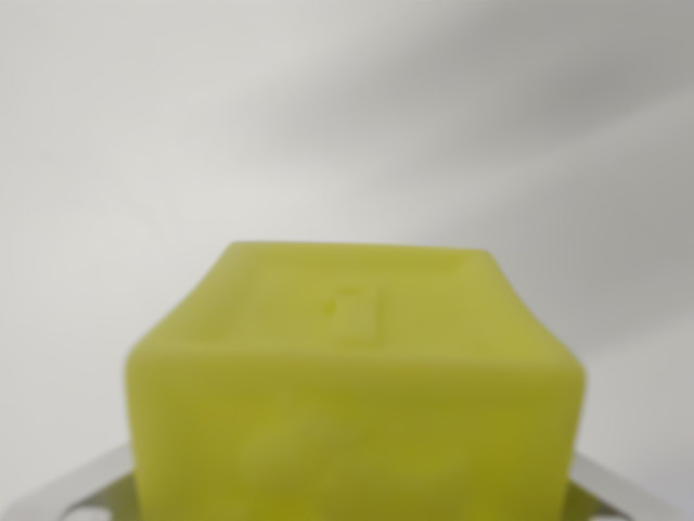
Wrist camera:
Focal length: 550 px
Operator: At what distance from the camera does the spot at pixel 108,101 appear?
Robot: 33.0 centimetres
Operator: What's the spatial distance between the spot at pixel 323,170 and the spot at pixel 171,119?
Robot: 9.6 centimetres
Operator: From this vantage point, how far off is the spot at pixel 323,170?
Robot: 34.1 centimetres
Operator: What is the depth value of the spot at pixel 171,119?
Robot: 33.2 centimetres
